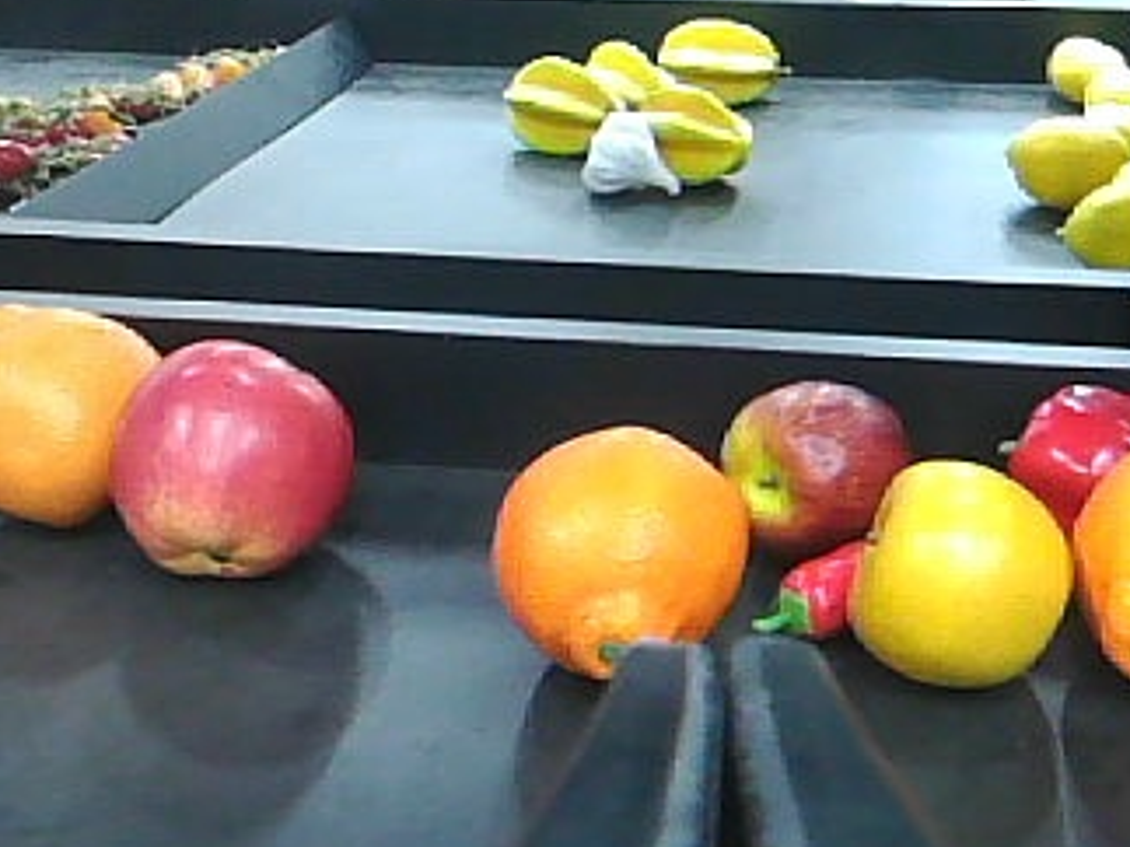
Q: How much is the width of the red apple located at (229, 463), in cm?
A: 9.2
